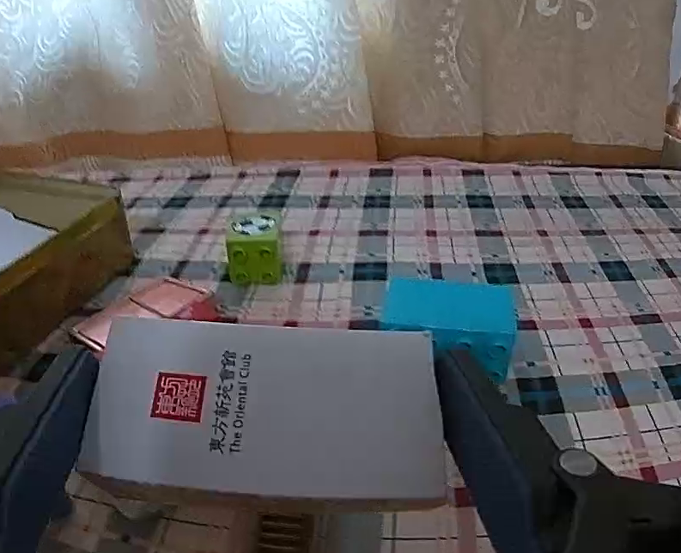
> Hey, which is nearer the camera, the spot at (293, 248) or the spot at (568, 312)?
The closer one is the spot at (568, 312).
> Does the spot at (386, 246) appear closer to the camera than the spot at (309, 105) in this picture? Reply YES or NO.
YES
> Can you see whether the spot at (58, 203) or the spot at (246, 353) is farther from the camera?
I think the spot at (58, 203).
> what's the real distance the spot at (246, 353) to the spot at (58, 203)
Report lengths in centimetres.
Estimated: 32.1 cm.
